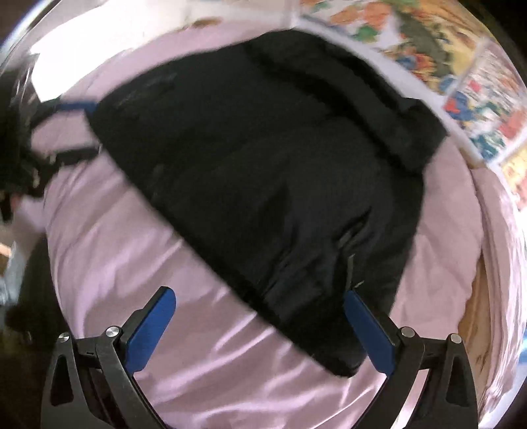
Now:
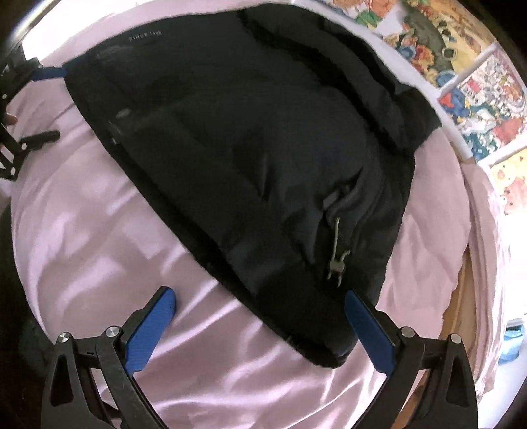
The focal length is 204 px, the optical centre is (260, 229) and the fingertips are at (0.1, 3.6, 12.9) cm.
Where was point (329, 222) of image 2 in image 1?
[344, 258]
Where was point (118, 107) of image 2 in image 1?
[150, 161]
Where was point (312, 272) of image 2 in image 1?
[330, 301]
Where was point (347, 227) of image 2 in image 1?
[360, 259]
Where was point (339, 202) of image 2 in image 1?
[353, 238]
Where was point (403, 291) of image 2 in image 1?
[416, 307]
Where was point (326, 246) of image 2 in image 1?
[341, 280]
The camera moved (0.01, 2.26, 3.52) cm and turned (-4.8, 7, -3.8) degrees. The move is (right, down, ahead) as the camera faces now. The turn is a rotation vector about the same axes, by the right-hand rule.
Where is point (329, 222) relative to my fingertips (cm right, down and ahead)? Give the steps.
In image 1: (344, 258)
Lens distortion: too large to triangulate
Depth by eye ≈ 16.4 cm
Right of the camera ≈ 5.9 cm
Down from the camera ≈ -0.5 cm
From the fingertips = (right, down, depth) - fingertips = (5.9, -0.5, 16.4) - (0.1, 3.6, 12.9) = (5.8, -4.1, 3.5) cm
Between the fingers? no
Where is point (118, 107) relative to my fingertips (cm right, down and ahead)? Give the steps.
In image 1: (150, 161)
Lens distortion: too large to triangulate
Depth by eye ≈ 14.5 cm
Right of the camera ≈ -14.9 cm
Down from the camera ≈ -12.8 cm
From the fingertips = (right, down, depth) - fingertips = (-14.9, -12.8, 14.5) - (0.1, 3.6, 12.9) = (-15.0, -16.4, 1.6) cm
Between the fingers? no
